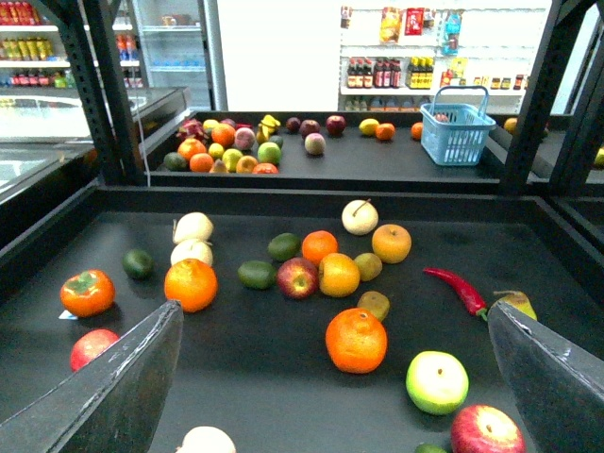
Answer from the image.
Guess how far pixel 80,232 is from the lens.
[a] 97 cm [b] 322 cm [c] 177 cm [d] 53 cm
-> [a] 97 cm
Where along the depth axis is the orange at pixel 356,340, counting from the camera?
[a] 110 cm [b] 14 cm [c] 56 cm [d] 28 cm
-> [c] 56 cm
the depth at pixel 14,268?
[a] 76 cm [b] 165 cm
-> [a] 76 cm
